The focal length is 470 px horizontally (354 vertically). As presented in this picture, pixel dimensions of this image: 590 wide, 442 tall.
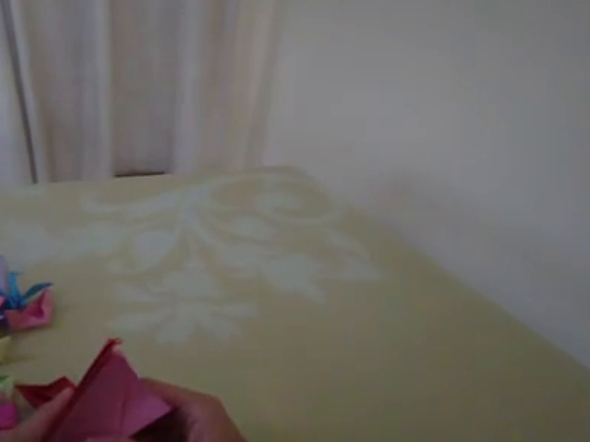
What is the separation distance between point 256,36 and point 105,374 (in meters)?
1.404

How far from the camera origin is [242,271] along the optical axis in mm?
602

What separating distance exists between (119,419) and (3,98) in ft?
3.600

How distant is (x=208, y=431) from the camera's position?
0.310 meters

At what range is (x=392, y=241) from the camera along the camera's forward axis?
2.414 feet

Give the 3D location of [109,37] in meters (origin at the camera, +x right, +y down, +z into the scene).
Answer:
(-0.481, -0.644, 1.102)

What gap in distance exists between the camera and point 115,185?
72.7 cm

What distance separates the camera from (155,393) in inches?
12.17

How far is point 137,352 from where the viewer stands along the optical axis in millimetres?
450

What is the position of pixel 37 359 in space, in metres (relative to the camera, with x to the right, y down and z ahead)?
(-0.240, 0.175, 0.420)

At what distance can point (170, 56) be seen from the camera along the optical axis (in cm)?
122.4

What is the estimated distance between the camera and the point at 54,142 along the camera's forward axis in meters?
1.206

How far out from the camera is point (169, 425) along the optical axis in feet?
1.041

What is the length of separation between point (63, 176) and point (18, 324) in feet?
3.291

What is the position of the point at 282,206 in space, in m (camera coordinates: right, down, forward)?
(-0.025, -0.033, 0.768)
